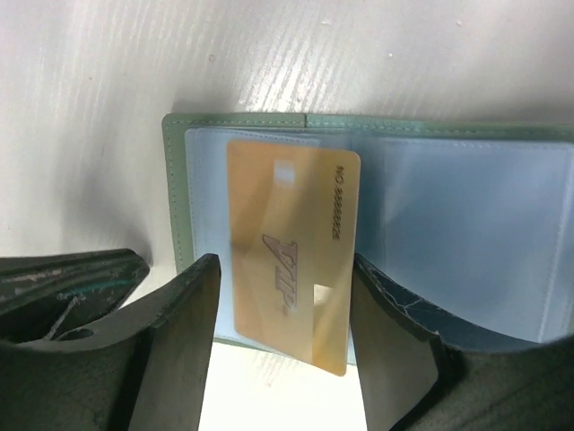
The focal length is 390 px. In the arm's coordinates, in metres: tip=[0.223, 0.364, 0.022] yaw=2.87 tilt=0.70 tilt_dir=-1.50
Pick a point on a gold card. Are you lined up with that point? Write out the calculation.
Gold card: at (288, 224)
Going straight down, the gripper lands at: (280, 260)
Offset right in the picture ≈ 0.005 m
Offset up in the picture ≈ 0.017 m
Picture right, in the arm's axes = (cos(yaw), sin(yaw)) = (cos(2.87), sin(2.87)) = (-0.963, 0.268)
Picture up, in the arm's axes = (-sin(yaw), cos(yaw)) = (-0.268, -0.963)
Move = offset right * picture right + offset up * picture up = 0.005 * (-0.963, 0.268) + 0.017 * (-0.268, -0.963) = (-0.009, -0.015) m
New position = tip + move = (0.223, 0.364) + (-0.009, -0.015) = (0.214, 0.349) m
Distance to move = sqrt((-0.009)^2 + (-0.015)^2) = 0.017 m
Lined up (within 0.02 m)? 0.017 < 0.02, so yes
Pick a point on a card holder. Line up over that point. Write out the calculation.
Card holder: at (408, 126)
Going straight down, the gripper lands at: (280, 260)
Offset right in the picture ≈ 0.043 m
Offset up in the picture ≈ 0.050 m
Picture right, in the arm's axes = (cos(yaw), sin(yaw)) = (cos(2.87), sin(2.87)) = (-0.963, 0.268)
Picture up, in the arm's axes = (-sin(yaw), cos(yaw)) = (-0.268, -0.963)
Move = offset right * picture right + offset up * picture up = 0.043 * (-0.963, 0.268) + 0.050 * (-0.268, -0.963) = (-0.055, -0.037) m
New position = tip + move = (0.223, 0.364) + (-0.055, -0.037) = (0.168, 0.327) m
Distance to move = sqrt((-0.055)^2 + (-0.037)^2) = 0.066 m
Lined up before moving (within 0.02 m)? 0.066 >= 0.02, so no
